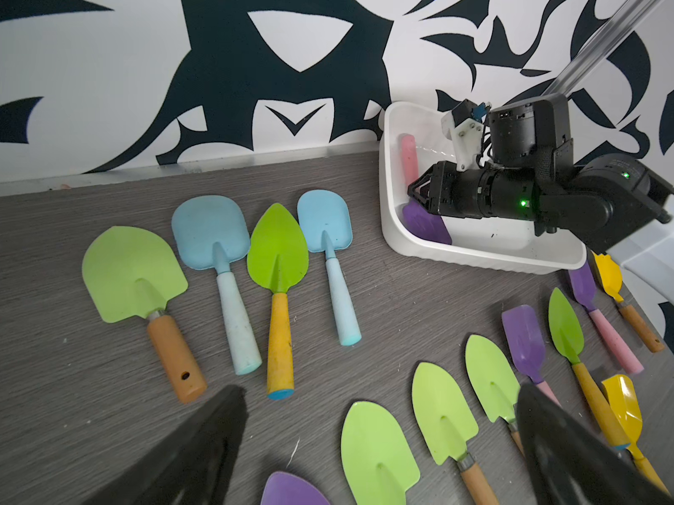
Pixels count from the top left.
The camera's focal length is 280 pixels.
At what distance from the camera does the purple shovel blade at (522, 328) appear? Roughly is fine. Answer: 419 millimetres.
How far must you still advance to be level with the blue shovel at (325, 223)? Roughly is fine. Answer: 293 millimetres.
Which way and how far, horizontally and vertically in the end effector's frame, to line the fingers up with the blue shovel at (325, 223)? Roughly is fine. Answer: 66 millimetres to the left; 64 millimetres down.
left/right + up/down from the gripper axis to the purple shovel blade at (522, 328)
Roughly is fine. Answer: 219 millimetres to the right; 207 millimetres down.
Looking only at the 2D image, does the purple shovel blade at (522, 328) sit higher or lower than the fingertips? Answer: Higher.
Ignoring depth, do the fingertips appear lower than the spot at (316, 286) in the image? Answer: Yes.
